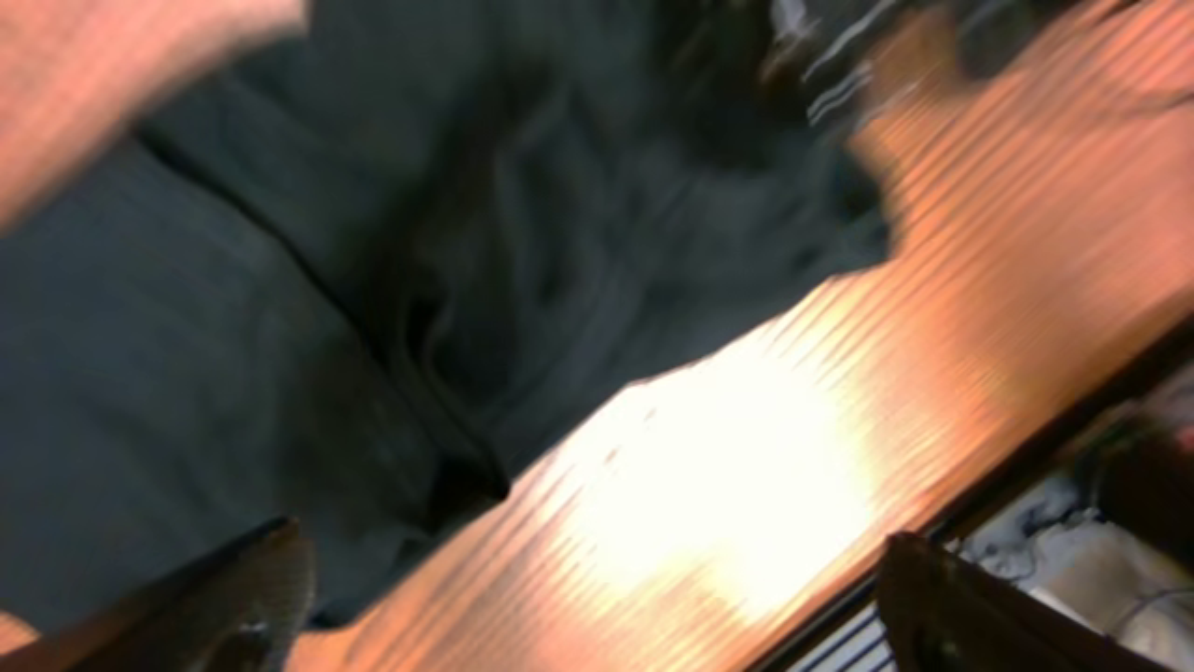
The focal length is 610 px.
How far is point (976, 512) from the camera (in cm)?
36.0
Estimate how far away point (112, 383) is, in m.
0.247
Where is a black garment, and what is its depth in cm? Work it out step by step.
Location: (461, 213)
Opposite edges: (219, 74), (504, 494)
Size in the image = sqrt((504 - 219)**2 + (494 - 74)**2) = 508 px
Actual size ~ 20.7 cm
Distance = focal length * actual size / size in the image = 610 * 20.7 / 508 = 24.9 cm
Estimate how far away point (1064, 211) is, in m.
0.317
